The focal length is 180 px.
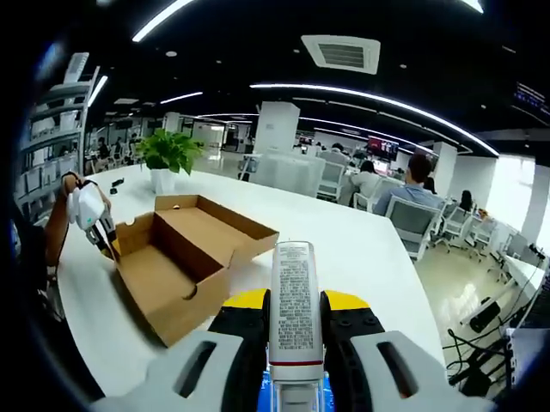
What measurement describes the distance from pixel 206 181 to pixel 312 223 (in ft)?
2.463

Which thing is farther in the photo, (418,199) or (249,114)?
(249,114)

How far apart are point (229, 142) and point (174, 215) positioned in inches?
202.57

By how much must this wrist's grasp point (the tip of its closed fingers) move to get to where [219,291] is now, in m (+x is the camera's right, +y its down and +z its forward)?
(-0.123, 0.080, 0.133)

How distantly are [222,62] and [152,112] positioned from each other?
375.4 cm

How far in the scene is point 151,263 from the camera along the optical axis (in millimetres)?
330

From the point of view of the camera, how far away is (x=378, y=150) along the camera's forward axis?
2.964 meters

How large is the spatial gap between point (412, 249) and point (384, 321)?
1.370 metres

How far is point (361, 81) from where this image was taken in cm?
255.5

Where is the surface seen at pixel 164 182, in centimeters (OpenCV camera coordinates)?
(-60.8, -13.3, 73.9)

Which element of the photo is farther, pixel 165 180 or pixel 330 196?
pixel 330 196

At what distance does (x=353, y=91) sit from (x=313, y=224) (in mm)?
3612

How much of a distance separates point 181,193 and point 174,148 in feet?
0.777

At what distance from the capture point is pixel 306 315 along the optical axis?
0.088 metres

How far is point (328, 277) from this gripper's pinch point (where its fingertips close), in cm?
32.3

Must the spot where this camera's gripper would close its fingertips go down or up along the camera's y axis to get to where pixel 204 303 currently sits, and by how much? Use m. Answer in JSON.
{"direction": "down", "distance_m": 0.091}

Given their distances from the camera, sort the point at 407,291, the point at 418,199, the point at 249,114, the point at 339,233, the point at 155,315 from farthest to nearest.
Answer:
the point at 249,114
the point at 418,199
the point at 339,233
the point at 407,291
the point at 155,315

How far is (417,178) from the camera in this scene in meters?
1.109

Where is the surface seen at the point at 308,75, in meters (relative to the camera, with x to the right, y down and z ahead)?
(0.410, -2.607, 2.798)

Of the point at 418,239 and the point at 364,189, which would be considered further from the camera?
the point at 364,189

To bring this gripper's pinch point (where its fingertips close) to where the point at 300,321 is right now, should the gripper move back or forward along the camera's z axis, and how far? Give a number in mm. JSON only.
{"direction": "back", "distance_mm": 43}

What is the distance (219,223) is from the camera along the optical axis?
45.5 cm

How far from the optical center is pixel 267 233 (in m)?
0.411

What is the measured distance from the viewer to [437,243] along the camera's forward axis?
2.527 m

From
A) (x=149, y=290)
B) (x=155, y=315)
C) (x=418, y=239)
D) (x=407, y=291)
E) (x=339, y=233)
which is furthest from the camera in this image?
(x=418, y=239)

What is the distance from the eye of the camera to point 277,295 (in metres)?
0.097

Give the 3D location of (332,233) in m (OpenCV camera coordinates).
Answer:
(0.165, 0.092, 0.656)
